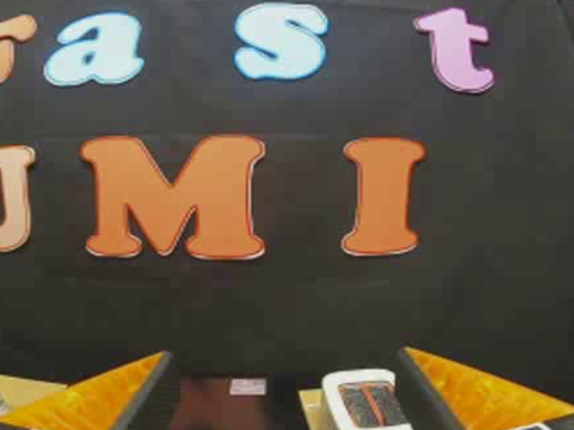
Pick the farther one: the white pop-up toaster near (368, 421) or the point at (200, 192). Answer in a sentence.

Seen from the camera, of the white pop-up toaster near (368, 421) and the point at (200, 192) the further one is the point at (200, 192).

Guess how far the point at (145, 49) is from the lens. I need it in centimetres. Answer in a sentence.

In this image, the depth of the point at (145, 49) is roughly 87.1 centimetres.

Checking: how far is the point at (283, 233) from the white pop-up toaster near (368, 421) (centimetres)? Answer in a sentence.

The white pop-up toaster near (368, 421) lies at a distance from the point at (283, 233) of about 48.5 centimetres.

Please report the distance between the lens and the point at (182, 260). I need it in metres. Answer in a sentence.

The point at (182, 260) is at a depth of 0.897 metres.

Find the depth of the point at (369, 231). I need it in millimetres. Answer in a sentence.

The distance from the camera to the point at (369, 231) is 923 millimetres.

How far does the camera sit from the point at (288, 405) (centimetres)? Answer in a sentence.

Looking through the camera, the point at (288, 405) is about 59.0 centimetres away.

